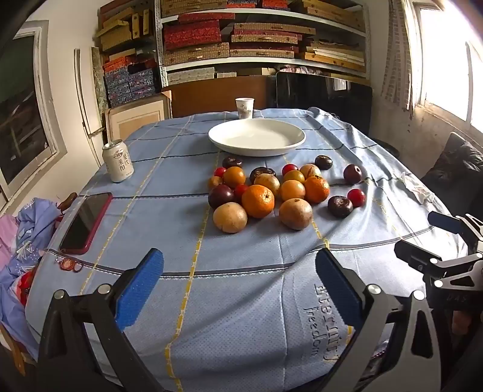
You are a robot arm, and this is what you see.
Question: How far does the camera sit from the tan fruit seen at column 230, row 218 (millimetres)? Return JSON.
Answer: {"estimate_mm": 236}

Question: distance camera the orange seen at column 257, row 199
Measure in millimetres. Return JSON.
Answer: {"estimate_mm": 248}

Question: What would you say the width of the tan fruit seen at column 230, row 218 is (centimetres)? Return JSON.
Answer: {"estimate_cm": 4.3}

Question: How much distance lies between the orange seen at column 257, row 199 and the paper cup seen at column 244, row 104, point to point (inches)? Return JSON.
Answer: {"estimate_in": 20.9}

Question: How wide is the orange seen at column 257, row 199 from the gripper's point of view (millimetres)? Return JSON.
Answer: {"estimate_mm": 45}

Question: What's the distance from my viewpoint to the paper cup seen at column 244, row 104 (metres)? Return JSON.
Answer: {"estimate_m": 0.640}

